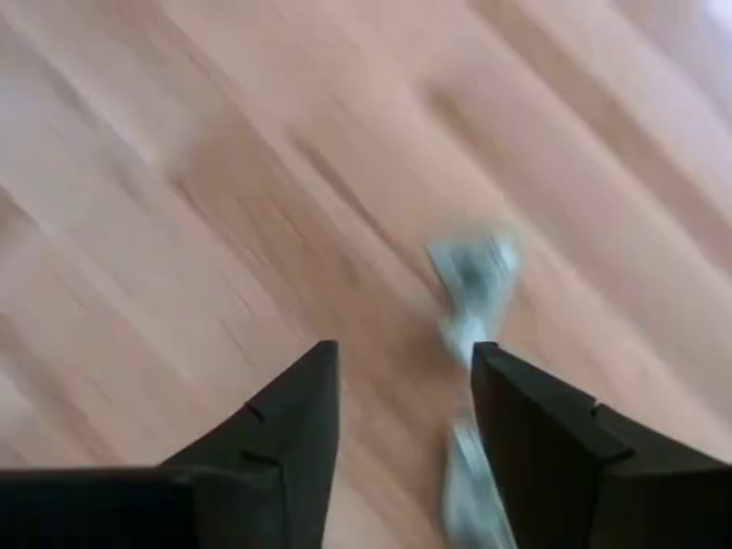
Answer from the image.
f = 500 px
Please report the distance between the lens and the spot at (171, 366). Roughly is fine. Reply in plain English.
Looking through the camera, the spot at (171, 366) is about 18cm away.
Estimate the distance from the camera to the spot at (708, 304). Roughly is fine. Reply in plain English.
The depth of the spot at (708, 304) is 18cm.
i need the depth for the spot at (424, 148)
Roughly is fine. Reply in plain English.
From the look of it, the spot at (424, 148) is 18cm from the camera.
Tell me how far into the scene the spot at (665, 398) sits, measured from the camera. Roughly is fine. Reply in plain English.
The spot at (665, 398) sits 19cm from the camera.
